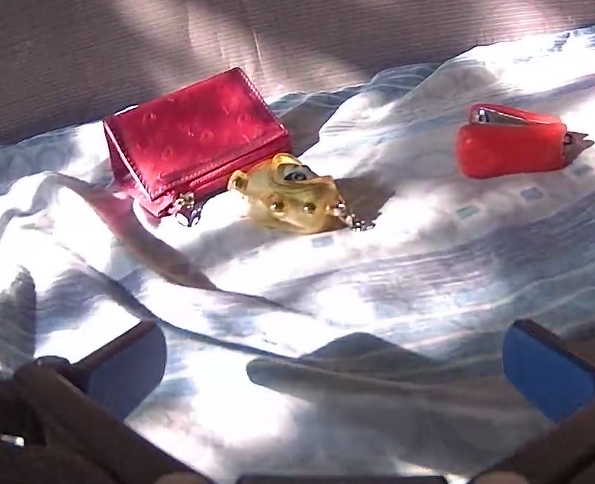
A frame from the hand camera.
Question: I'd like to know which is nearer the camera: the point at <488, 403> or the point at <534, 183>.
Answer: the point at <488, 403>

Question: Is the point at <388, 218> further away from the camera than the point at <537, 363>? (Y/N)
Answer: Y

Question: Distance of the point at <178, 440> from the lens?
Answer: approximately 15.9 cm

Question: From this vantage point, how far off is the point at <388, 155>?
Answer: approximately 29.5 cm

